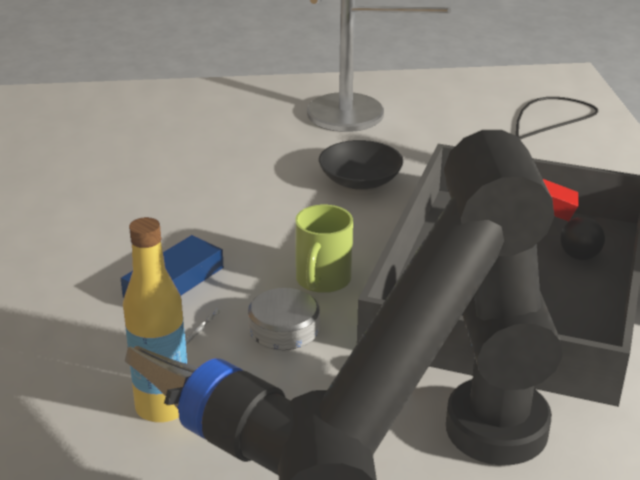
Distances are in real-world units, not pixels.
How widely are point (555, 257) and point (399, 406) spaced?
56.1 centimetres

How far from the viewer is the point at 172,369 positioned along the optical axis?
976mm

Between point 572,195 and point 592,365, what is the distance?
0.314 metres

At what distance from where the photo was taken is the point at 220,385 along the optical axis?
3.059ft

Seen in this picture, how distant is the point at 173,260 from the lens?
1329mm

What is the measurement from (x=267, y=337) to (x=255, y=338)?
2.1 centimetres

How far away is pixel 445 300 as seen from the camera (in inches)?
35.54

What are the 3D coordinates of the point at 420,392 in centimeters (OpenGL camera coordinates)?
(11.2, -17.0, -116.6)

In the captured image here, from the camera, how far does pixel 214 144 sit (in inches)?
65.28

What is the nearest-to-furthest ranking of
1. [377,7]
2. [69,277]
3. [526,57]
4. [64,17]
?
[69,277]
[377,7]
[526,57]
[64,17]

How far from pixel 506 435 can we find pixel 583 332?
0.812 ft

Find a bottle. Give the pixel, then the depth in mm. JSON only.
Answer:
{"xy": [152, 316], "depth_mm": 1048}

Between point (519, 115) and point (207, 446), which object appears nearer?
point (207, 446)

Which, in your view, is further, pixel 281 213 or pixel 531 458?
pixel 281 213

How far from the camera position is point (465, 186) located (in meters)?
0.918

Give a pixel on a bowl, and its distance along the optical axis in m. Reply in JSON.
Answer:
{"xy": [360, 163], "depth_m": 1.595}

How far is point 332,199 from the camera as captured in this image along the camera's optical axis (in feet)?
4.978

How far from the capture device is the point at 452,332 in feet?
3.829

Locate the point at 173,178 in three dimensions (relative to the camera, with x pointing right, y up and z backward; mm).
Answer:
(-219, 92, -1566)
